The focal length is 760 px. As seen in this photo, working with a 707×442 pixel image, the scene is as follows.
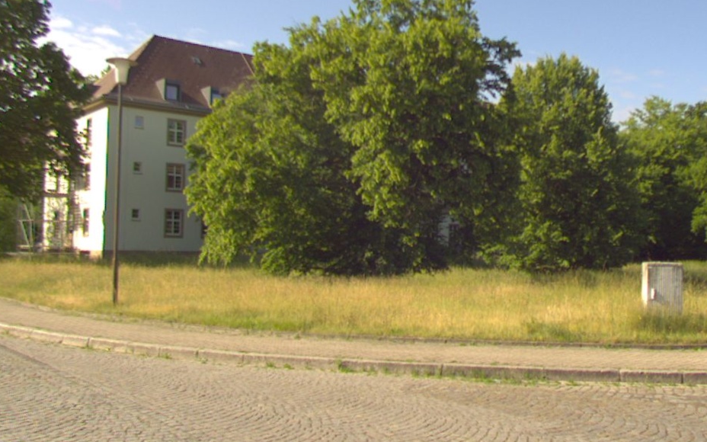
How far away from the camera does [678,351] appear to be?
10768 mm

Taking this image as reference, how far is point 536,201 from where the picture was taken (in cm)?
3870

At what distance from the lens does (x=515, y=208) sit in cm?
2743

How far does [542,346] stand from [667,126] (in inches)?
2748

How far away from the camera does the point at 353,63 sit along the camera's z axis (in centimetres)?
2846

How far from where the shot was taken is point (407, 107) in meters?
25.8

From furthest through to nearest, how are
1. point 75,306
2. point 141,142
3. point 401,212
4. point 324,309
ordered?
point 141,142 → point 401,212 → point 75,306 → point 324,309

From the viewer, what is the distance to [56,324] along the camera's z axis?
51.8 ft

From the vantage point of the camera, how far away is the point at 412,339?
39.0ft

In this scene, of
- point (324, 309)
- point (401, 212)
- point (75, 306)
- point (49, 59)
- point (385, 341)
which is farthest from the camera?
point (49, 59)

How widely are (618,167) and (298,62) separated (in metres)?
19.6

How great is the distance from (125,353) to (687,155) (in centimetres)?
6943

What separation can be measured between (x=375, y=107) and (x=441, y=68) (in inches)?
153

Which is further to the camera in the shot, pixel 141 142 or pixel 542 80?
pixel 141 142

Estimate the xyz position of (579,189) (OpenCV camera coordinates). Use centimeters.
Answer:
(1206, -166, 3938)

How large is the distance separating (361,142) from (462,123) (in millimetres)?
3570

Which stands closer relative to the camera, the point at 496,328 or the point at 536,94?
the point at 496,328

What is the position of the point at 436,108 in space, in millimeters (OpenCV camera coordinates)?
(3194, -4122, 28437)

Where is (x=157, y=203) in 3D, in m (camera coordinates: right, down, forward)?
(-14.93, -1.34, 60.90)

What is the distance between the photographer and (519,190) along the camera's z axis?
28.1 m

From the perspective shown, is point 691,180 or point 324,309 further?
point 691,180

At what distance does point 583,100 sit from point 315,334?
31777 mm

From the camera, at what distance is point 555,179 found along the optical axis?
3906cm
